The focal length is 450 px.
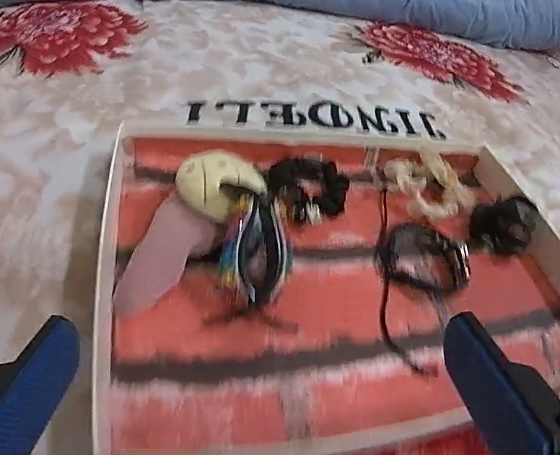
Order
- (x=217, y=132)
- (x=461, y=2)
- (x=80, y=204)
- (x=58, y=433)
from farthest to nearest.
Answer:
(x=461, y=2) → (x=217, y=132) → (x=80, y=204) → (x=58, y=433)

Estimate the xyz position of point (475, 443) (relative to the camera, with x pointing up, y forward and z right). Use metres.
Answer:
(-0.123, 0.213, 0.110)

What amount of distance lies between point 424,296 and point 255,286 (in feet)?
0.388

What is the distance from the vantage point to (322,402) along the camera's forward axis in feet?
0.713

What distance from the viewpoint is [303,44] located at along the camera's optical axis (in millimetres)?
568

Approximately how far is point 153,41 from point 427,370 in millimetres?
473

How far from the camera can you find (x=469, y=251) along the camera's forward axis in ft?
1.066

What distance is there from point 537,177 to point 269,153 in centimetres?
29.9

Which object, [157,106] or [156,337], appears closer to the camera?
[156,337]

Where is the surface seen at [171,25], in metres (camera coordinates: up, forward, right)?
(0.271, 0.544, -0.145)

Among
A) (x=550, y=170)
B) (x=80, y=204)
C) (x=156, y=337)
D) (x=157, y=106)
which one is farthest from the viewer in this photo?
(x=550, y=170)

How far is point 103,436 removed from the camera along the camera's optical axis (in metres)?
0.154

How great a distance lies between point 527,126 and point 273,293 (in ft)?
1.476

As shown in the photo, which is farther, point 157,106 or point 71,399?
point 157,106

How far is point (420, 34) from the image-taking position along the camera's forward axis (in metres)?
0.718

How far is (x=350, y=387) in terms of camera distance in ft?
0.743

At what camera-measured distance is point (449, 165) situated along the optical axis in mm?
396

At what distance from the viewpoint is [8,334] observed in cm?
20.2

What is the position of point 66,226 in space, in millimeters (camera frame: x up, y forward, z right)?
(-1, 266, -138)

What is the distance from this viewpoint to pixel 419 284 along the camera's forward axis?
285 millimetres

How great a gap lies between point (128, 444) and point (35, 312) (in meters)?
0.091

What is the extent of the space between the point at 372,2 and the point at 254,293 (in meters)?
0.636
